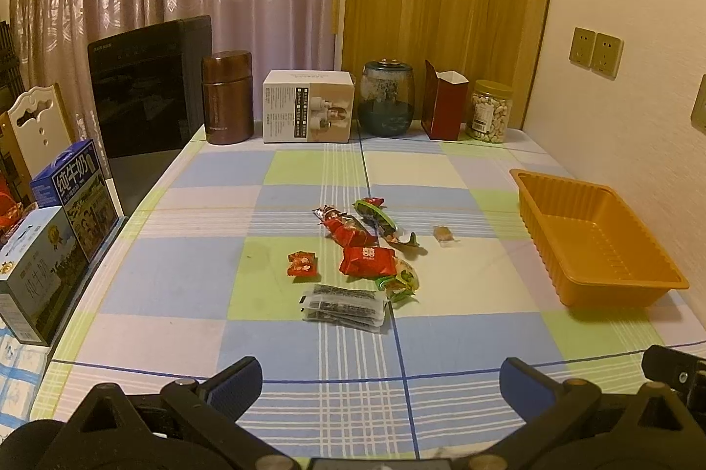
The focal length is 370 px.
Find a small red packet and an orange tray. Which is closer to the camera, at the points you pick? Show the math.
Small red packet: pixel (370, 263), depth ≈ 41.2 cm
Orange tray: pixel (601, 256), depth ≈ 49.3 cm
Depths: 41.2 < 49.3
Answer: small red packet
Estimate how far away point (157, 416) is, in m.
0.077
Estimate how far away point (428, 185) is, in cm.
60.7
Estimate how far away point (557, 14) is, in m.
0.650
